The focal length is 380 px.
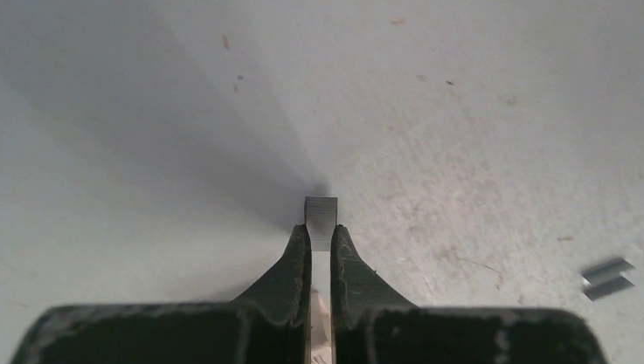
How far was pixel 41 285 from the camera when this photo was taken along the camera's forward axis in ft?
0.50

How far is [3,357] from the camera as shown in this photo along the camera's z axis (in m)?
0.16

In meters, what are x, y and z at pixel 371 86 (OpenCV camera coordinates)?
(0.018, -0.033, 0.132)

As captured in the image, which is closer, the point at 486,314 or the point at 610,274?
the point at 486,314

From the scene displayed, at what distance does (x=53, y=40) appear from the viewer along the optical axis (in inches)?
4.58

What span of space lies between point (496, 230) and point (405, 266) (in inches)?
1.72

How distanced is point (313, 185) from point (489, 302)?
0.360 ft

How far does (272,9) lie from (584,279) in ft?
0.62

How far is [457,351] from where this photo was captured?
0.102 feet

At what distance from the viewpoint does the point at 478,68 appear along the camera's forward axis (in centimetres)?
13.3

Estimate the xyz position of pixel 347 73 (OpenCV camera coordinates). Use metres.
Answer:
(0.009, -0.037, 0.130)

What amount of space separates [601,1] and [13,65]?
0.639 ft

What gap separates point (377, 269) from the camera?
166 mm

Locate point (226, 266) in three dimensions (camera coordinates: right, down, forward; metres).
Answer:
(-0.040, 0.036, 0.157)

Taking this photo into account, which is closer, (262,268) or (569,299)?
(262,268)

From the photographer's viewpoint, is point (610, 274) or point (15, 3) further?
point (610, 274)

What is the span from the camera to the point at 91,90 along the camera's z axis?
12.3 centimetres

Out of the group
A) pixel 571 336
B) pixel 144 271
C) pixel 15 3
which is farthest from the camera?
pixel 144 271

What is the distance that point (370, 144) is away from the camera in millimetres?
141

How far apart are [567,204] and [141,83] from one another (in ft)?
0.58

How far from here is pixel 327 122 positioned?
0.446ft

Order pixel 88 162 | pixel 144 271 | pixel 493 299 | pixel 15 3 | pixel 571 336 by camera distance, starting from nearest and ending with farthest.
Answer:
pixel 571 336, pixel 15 3, pixel 88 162, pixel 144 271, pixel 493 299

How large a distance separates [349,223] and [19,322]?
0.478 feet
